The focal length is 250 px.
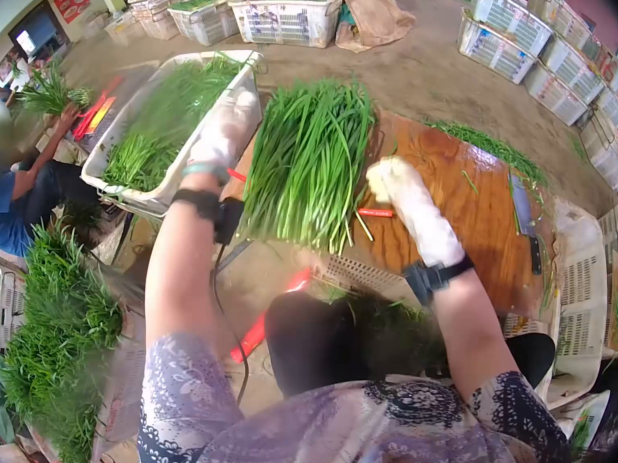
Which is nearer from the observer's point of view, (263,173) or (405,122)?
(263,173)

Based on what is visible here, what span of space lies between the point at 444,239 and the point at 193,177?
1.096 ft

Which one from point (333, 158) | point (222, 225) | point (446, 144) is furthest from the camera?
point (446, 144)

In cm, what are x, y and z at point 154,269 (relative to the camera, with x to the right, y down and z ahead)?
(-17.6, 4.4, 24.4)

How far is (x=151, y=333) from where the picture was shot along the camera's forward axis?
0.687 ft

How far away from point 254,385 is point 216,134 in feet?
2.517

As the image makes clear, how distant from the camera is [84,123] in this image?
63.4 centimetres

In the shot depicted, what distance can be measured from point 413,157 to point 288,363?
51.9 cm

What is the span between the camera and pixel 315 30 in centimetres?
112.0

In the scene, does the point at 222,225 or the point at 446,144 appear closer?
the point at 222,225

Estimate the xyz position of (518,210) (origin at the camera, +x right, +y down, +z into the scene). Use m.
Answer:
(0.551, -0.053, 0.478)

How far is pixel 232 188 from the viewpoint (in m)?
0.515

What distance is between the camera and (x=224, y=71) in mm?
695

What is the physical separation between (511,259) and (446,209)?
22.2 cm

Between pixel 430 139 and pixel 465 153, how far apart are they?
4.07 inches

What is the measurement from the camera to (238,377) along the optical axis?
69.7 cm

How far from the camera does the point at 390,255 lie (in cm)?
45.0

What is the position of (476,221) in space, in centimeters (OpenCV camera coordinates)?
(37.9, -2.1, 47.2)

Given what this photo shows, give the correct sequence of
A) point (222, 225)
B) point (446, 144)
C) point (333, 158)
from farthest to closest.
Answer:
point (446, 144), point (333, 158), point (222, 225)

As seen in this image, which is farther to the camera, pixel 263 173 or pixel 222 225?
pixel 263 173

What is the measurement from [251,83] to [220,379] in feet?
2.958

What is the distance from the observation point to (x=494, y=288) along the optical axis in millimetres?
427

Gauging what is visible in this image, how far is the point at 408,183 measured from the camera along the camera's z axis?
319 mm
